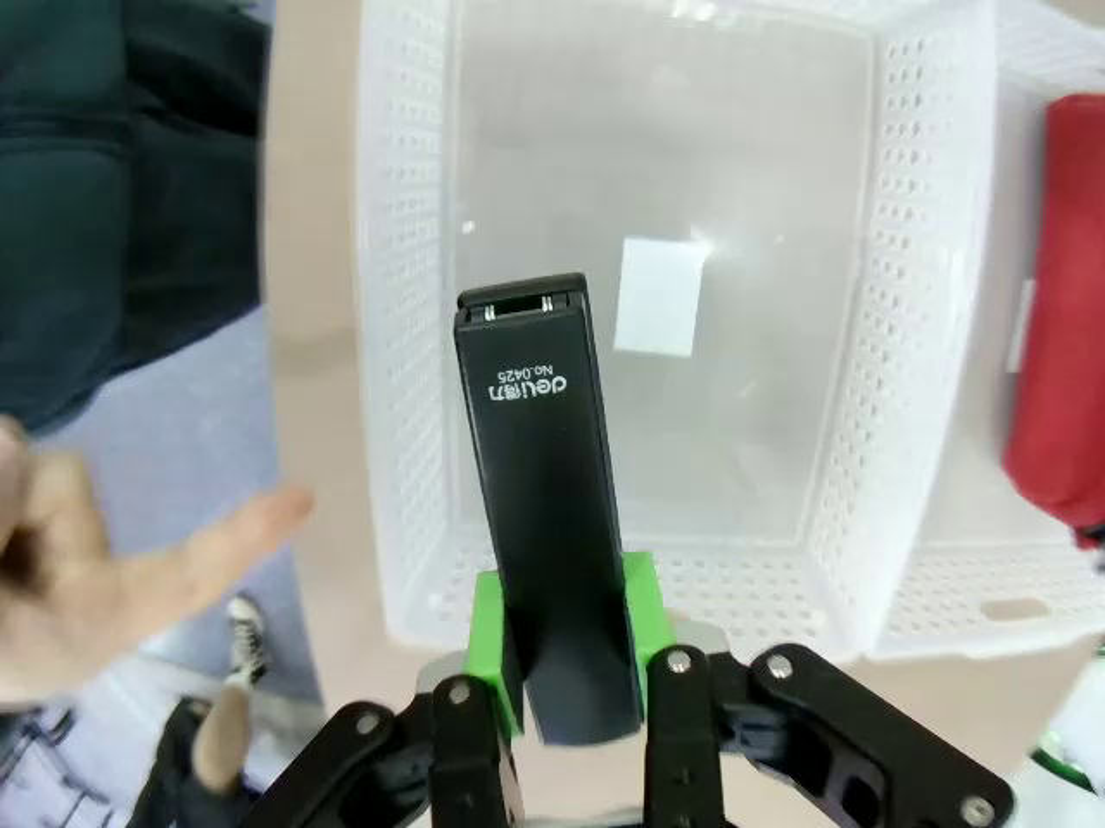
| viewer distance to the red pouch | 0.23m |
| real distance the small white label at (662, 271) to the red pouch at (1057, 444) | 0.21m |
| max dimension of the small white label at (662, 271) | 0.05m |
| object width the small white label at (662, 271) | 0.03m |
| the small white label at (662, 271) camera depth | 0.26m |
